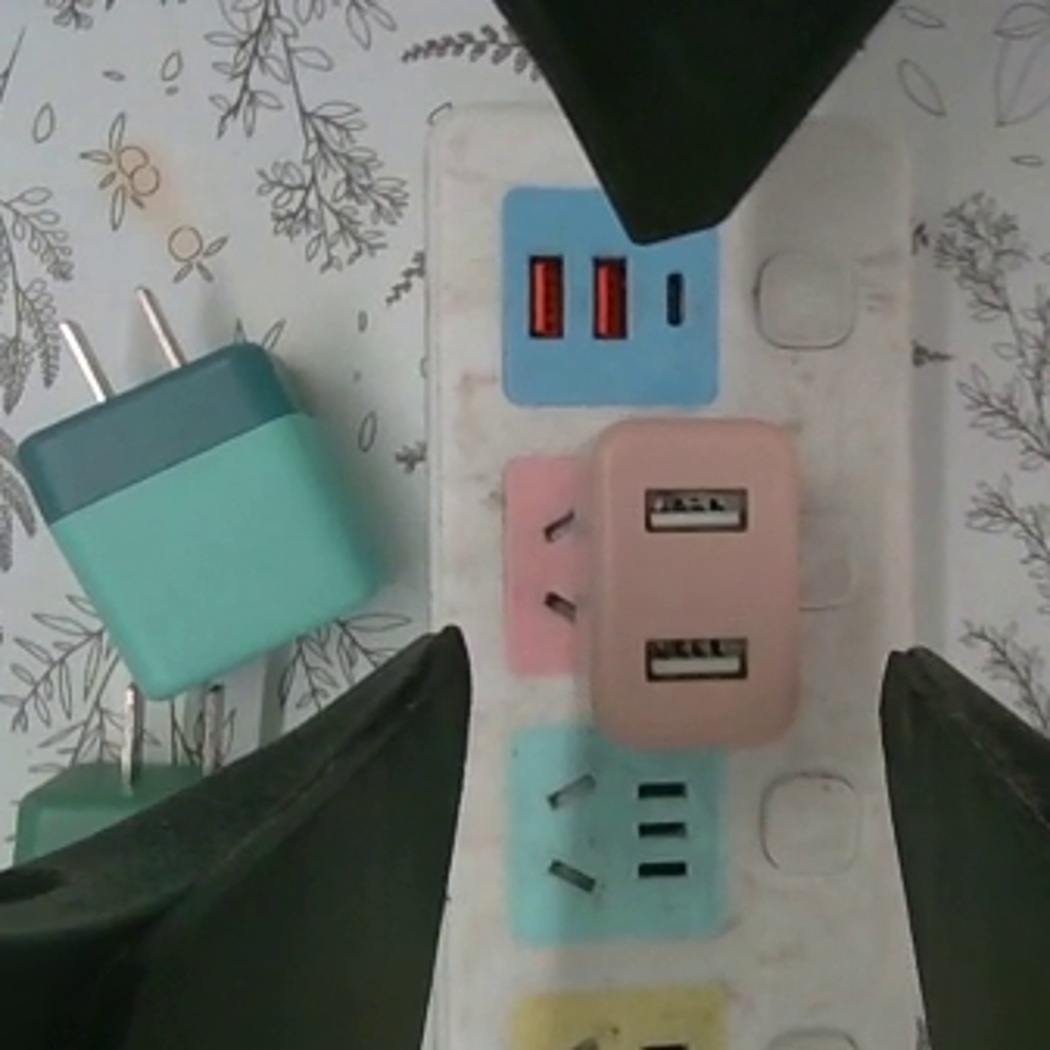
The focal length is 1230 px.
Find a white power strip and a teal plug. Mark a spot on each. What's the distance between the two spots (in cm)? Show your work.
White power strip: pixel (783, 1014), depth ≈ 19.6 cm
Teal plug: pixel (200, 515), depth ≈ 18.7 cm
Gap across the image ≈ 12.0 cm
Depth gap = 19.6 − 18.7 = 0.9 cm
Total distance = √(gap across the image² + depth gap²) = √(12.0² + 0.9²) = 12.0 cm
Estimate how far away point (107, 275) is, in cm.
21.0
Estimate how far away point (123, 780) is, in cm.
19.9
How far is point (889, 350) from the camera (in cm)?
19.8
